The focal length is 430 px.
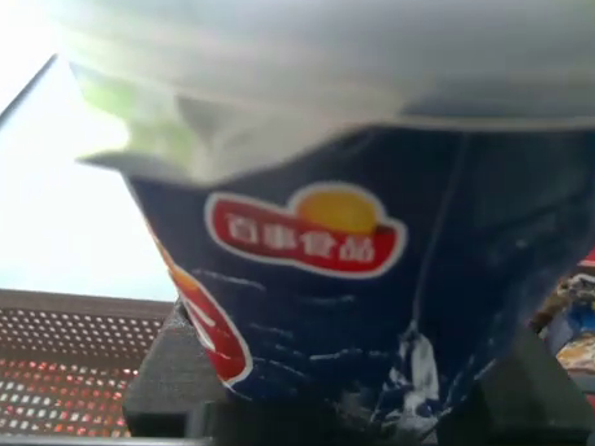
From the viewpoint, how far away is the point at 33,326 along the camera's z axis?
393mm

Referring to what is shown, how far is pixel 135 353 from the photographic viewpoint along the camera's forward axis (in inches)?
15.48

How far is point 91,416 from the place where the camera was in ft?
1.278

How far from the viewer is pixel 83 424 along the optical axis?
38.7cm

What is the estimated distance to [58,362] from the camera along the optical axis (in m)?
0.410

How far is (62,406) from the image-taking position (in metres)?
0.394

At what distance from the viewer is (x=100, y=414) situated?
39.0 cm

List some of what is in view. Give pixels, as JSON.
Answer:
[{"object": "can", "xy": [376, 245]}, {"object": "basket mesh", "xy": [0, 362]}]

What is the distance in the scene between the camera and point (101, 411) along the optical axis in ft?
1.284
